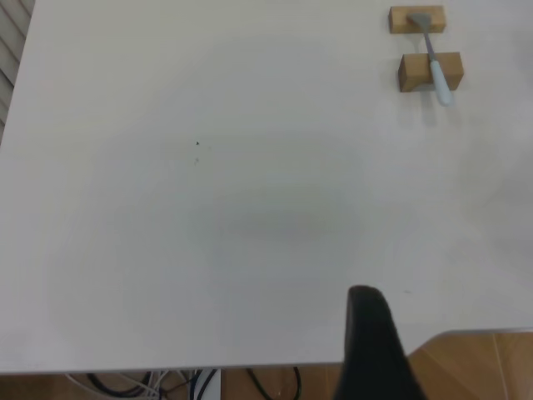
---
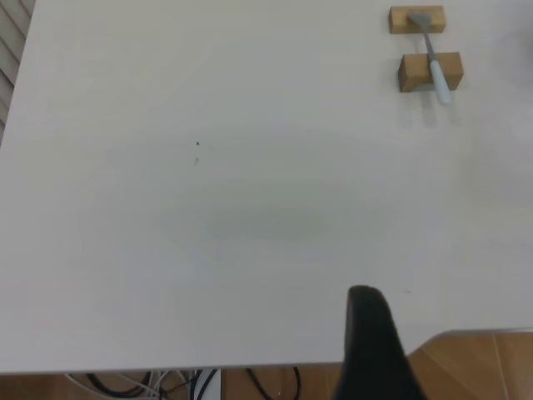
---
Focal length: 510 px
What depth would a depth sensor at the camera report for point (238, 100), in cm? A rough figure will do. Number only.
57
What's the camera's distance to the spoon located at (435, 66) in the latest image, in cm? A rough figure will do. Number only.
52
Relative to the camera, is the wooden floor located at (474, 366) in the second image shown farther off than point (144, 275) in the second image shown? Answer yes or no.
yes
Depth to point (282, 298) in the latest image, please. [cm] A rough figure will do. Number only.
47
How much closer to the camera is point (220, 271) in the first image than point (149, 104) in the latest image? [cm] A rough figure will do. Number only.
9
